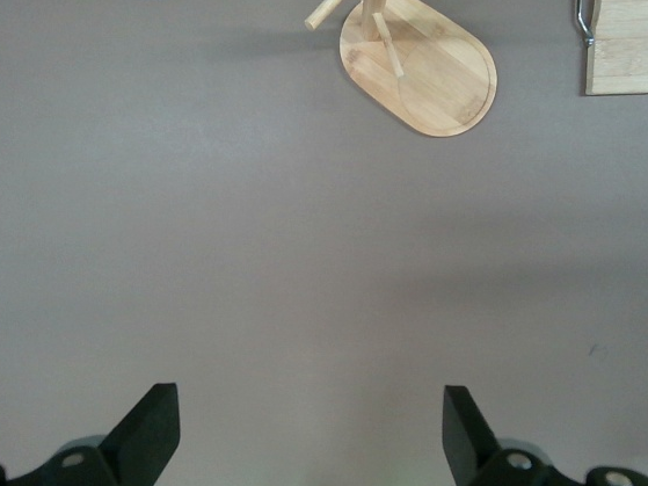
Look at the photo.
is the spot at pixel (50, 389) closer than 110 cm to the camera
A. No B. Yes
B. Yes
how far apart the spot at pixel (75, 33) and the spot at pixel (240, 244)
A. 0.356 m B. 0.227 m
A. 0.356 m
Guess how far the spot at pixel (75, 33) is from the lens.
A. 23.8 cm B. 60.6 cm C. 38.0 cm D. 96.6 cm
B. 60.6 cm
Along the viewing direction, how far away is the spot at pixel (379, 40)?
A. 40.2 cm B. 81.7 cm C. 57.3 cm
C. 57.3 cm
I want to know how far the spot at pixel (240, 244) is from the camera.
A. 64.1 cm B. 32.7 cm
A. 64.1 cm
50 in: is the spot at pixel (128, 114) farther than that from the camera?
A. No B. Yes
A. No
